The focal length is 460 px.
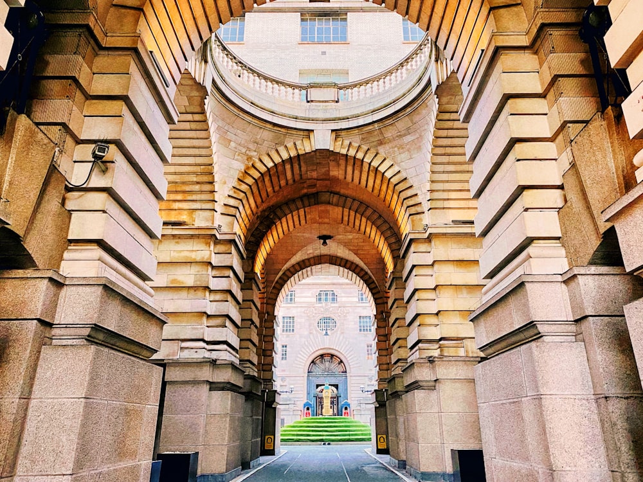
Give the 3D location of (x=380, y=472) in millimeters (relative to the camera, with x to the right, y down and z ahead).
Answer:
(1937, 7528, 14906)

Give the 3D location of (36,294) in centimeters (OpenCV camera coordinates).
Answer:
(-306, 58, 492)

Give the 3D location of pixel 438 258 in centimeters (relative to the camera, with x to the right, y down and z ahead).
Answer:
(334, 49, 1309)

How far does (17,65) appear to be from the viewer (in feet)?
17.7

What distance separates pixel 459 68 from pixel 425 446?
925 cm

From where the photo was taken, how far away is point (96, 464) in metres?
4.96

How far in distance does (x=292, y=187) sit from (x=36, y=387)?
13.4 metres

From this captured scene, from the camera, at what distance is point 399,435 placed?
1622 centimetres

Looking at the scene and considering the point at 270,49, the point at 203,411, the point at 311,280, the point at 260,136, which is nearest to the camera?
the point at 203,411

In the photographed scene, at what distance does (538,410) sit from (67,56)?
7159 mm

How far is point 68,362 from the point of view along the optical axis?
4902mm

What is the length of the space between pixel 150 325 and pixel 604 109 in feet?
20.9

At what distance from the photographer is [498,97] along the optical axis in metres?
6.15

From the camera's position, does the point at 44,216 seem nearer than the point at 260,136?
Yes

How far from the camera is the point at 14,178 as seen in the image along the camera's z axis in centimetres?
475

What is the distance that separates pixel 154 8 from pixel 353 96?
34.3ft

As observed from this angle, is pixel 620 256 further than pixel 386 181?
No

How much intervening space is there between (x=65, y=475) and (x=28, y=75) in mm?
4488

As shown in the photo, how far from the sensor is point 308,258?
25438 mm

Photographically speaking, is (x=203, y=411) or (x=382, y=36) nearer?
(x=203, y=411)

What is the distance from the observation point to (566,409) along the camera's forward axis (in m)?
4.67

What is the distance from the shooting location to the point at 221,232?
1405 centimetres

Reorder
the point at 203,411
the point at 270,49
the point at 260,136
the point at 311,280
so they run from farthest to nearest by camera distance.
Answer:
the point at 311,280
the point at 270,49
the point at 260,136
the point at 203,411
